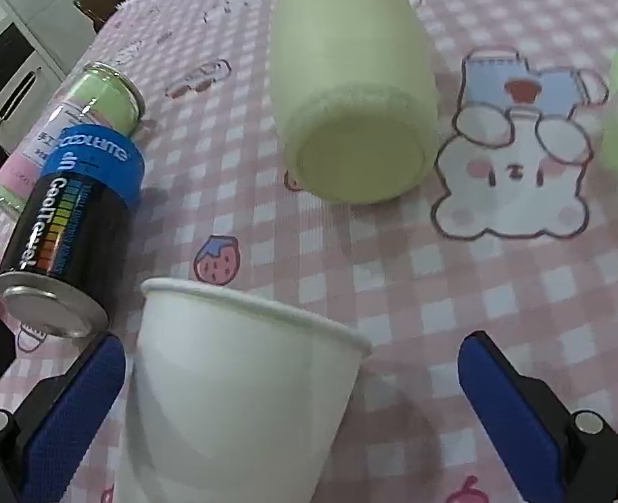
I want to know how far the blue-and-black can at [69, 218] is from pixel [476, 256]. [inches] 7.2 inches
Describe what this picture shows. A gripper is poised around a white cup on a checkered cloth with cartoon prints, with two cans and a pale green container nearby.
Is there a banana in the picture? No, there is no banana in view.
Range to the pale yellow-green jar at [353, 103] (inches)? 5.2 inches
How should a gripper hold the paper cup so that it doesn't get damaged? Grip it gently around its sides, since squeezing too hard could crush it.
